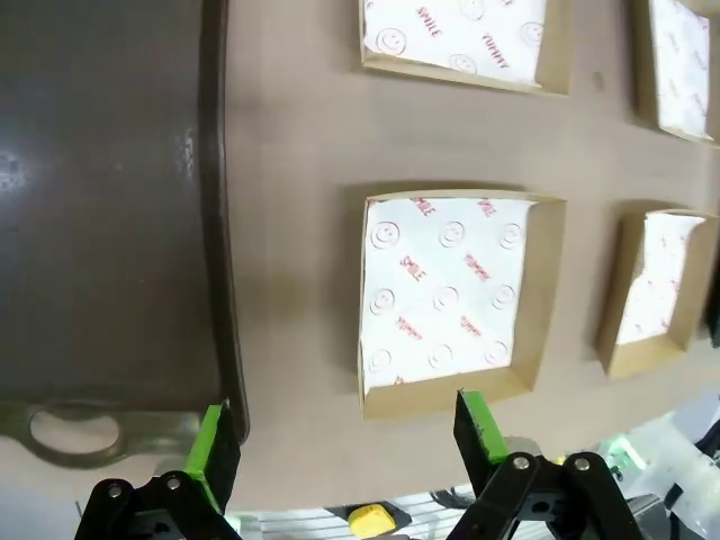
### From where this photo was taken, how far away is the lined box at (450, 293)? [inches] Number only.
10.6

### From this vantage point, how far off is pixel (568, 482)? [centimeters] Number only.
8.4

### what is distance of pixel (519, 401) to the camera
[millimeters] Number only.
322

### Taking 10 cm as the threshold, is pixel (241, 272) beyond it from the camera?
Yes.

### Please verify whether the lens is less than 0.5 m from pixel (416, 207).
Yes.

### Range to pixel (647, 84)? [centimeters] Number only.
22.9

